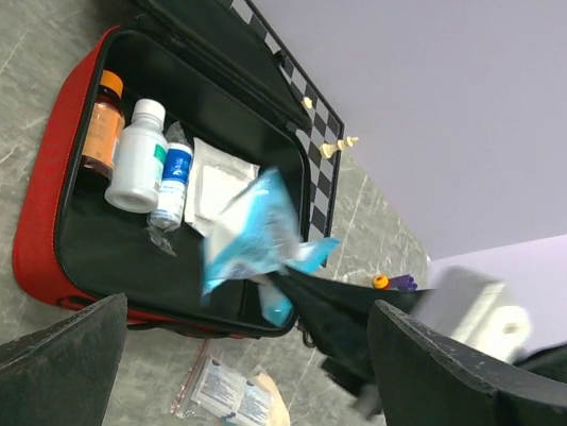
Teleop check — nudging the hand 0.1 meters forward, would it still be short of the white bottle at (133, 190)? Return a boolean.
True
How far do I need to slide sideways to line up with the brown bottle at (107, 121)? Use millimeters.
Left by 124 millimeters
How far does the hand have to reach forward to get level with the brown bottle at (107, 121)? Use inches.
About 8.6 inches
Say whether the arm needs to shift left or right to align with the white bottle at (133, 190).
Left
